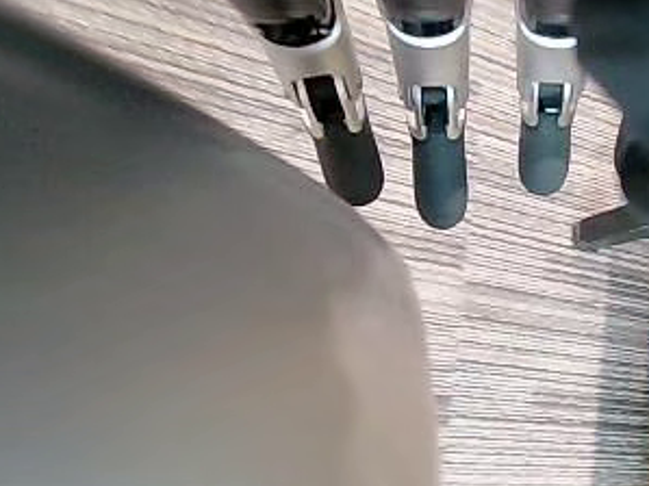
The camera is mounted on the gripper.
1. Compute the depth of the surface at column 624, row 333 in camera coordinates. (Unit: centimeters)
Roughly 50.0 cm from the viewpoint.
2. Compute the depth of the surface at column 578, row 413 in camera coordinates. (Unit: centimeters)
Roughly 47.5 cm from the viewpoint.
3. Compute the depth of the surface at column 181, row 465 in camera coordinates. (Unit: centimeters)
Roughly 9.0 cm from the viewpoint.
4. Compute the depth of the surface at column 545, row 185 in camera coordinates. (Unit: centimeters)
Roughly 17.7 cm from the viewpoint.
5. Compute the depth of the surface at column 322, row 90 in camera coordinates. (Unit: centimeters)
Roughly 15.3 cm from the viewpoint.
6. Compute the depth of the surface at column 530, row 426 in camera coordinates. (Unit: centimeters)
Roughly 46.1 cm from the viewpoint.
